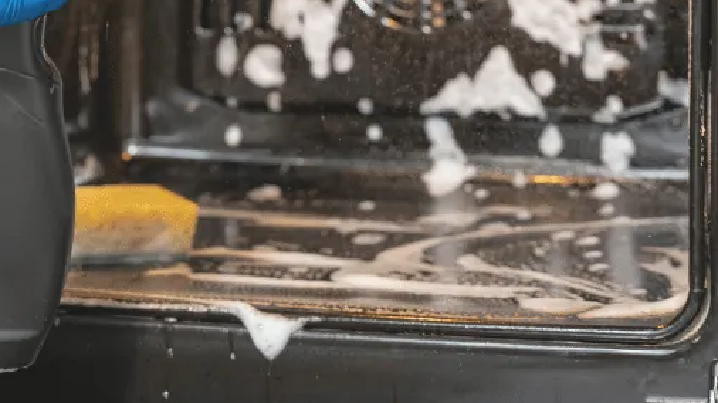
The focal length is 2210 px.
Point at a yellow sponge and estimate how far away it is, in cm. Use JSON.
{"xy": [131, 223], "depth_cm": 116.4}
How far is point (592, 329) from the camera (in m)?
1.01
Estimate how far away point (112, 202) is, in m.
1.17
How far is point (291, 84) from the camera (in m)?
1.29
